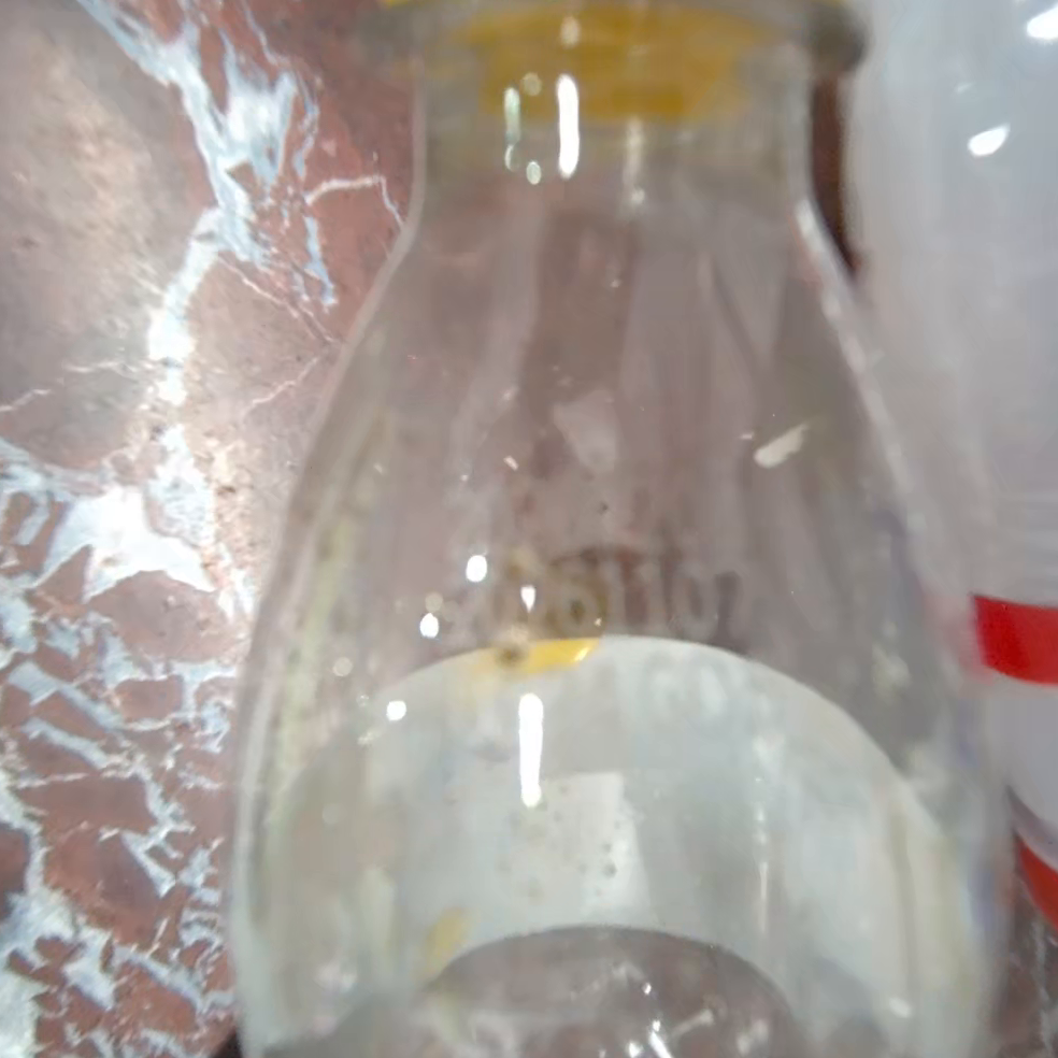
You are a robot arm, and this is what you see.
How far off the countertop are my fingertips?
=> 4.1 centimeters
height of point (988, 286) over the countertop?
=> 4.3 centimeters
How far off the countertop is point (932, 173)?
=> 4.0 centimeters
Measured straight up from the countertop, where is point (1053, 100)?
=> 4.9 centimeters
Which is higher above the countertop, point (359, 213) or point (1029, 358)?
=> point (1029, 358)
